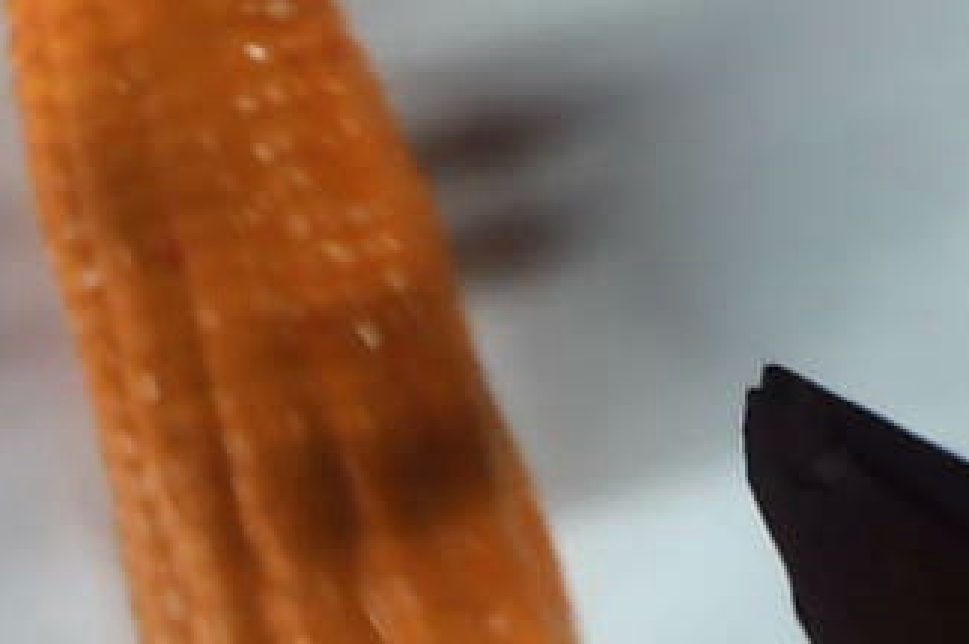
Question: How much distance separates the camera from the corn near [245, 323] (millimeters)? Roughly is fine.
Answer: 128

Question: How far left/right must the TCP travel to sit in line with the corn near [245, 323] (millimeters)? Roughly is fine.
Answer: left by 5

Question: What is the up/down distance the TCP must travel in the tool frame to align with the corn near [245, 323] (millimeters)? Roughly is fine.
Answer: up by 11

